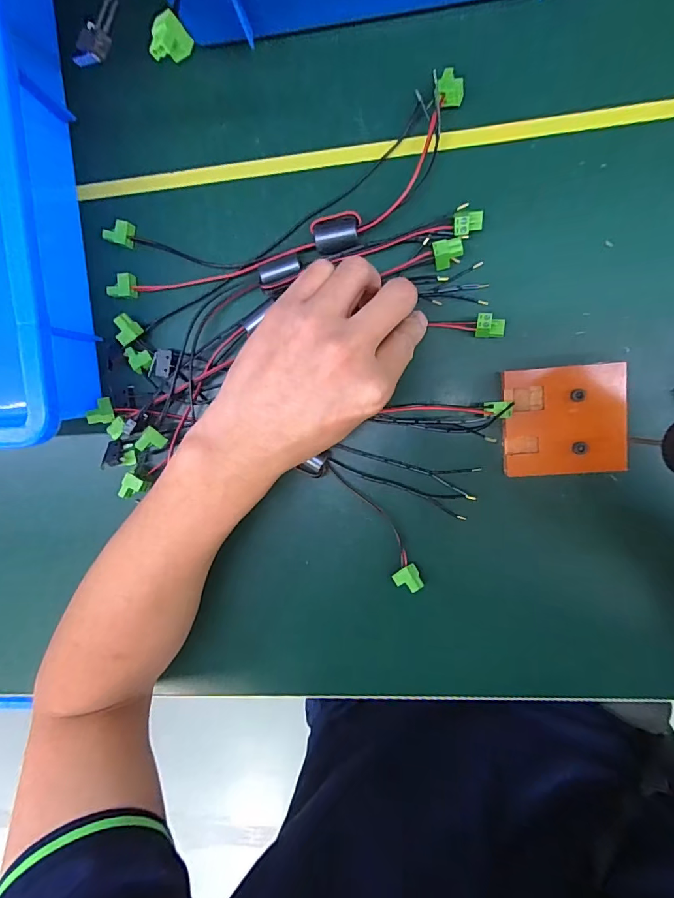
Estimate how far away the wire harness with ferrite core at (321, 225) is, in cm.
29.2
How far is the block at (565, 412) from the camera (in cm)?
29.3
